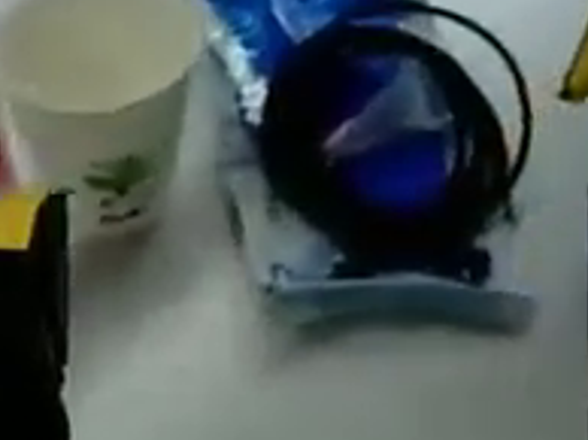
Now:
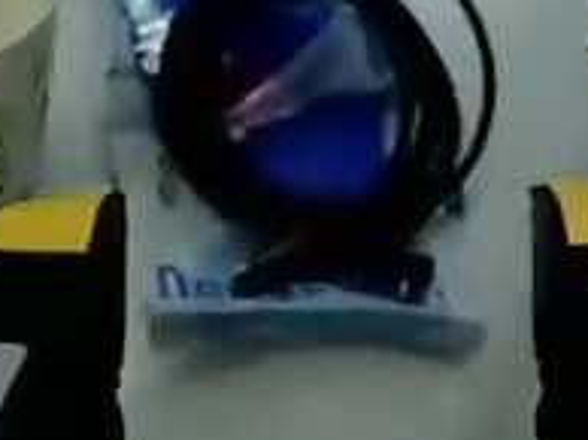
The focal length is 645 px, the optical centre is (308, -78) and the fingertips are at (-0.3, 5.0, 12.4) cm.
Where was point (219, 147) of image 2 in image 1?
[315, 173]
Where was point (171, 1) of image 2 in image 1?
[265, 68]
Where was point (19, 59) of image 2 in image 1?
[165, 103]
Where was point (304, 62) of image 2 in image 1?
[378, 106]
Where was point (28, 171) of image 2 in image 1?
[163, 197]
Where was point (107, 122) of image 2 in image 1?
[220, 161]
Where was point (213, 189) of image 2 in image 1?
[308, 207]
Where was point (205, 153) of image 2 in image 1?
[300, 180]
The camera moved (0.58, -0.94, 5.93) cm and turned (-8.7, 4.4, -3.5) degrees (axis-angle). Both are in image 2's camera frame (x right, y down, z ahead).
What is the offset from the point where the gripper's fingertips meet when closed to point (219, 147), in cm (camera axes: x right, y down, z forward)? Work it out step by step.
In image 1: (315, 173)
Lens distortion: significant, but it mostly cancels in the depth
Without the rotation = (315, 173) rotated by (8.7, -4.4, 3.5) degrees = (254, 65)
Parallax in y = 65 - 147 = -82 px
Pixels from centre = 65 - (-78) = 143 px
Depth = (focal length · move down - pixels from centre · move ahead) / parallax = (645 · (-0.94) - 143 · 5.93) / (-82) = (-606.3 - 847.99) / (-82) = -1454.29 / (-82) = 17.7 cm
Right of the camera ≈ -2.6 cm
Down from the camera ≈ 6.5 cm
From the fingertips = (right, down, depth) - fingertips = (-2.6, 6.5, 17.7) - (-0.3, 5.0, 12.4) = (-2.3, 1.5, 5.3) cm
Between the fingers? no
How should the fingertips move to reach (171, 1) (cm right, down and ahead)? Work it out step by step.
In image 1: (265, 68)
Lens distortion: small
Without the rotation = (265, 68) rotated by (8.7, -4.4, 3.5) degrees = (211, -36)
Parallax in x = 211 - 171 = 40 px
Pixels from centre = 211 - 308 = -97 px
Depth = (focal length · move right - pixels from centre · move ahead) / parallax = (645 · 0.58 - (-97) · 5.93) / 40 = (374.1 - (-575.21)) / 40 = 949.31 / 40 = 23.7 cm
Right of the camera = (x - centre x) · depth / focal length = (171 - 308) · 23.7 / 645 = -5.0 cm
Down from the camera = (y - centre y) · depth / focal length = (1 - (-78)) · 23.7 / 645 = 2.9 cm
From the fingertips = (right, down, depth) - fingertips = (-5.0, 2.9, 23.7) - (-0.3, 5.0, 12.4) = (-4.7, -2.1, 11.3) cm
Between the fingers? no
